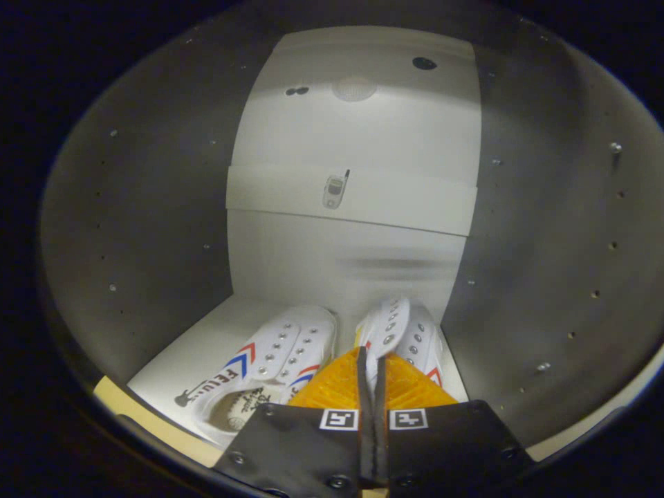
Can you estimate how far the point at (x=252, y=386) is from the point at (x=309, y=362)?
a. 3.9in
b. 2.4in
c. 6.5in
b. 2.4in
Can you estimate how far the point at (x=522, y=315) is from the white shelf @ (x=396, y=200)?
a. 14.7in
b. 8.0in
b. 8.0in
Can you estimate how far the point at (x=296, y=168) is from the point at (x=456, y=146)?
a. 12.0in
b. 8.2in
b. 8.2in
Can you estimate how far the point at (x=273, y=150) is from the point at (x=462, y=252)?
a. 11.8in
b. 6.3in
a. 11.8in
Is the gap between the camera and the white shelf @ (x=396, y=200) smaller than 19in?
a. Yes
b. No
a. Yes
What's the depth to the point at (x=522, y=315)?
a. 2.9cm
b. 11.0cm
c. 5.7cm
b. 11.0cm
